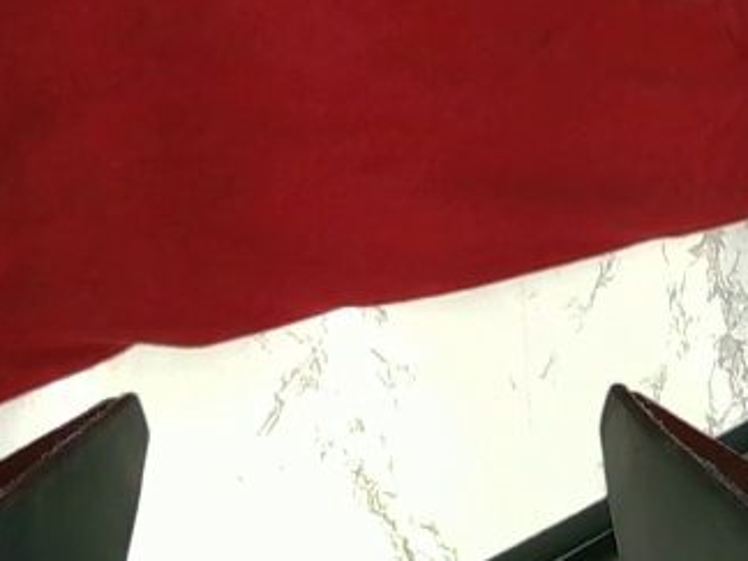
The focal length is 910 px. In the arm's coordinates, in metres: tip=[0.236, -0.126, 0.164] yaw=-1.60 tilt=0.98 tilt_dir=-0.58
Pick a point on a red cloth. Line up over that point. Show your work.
Red cloth: pixel (188, 40)
Where the gripper would land: (68, 322)
Error right in the picture ≈ 0.040 m
Error up in the picture ≈ 0.084 m
Picture right, in the arm's axes = (cos(yaw), sin(yaw)) = (cos(-1.60), sin(-1.60)) = (-0.029, -1.000)
Picture up, in the arm's axes = (-sin(yaw), cos(yaw)) = (1.000, -0.029)
Move = error right × picture right + error up × picture up = 0.040 × (-0.029, -1.000) + 0.084 × (1.000, -0.029) = (0.083, -0.042) m
New position = tip + move = (0.236, -0.126) + (0.083, -0.042) = (0.319, -0.168) m
Distance to move = √(0.083² + (-0.042)²) = 0.093 m
Lined up before moving (within 0.02 m)? 0.093 ≥ 0.02, so no
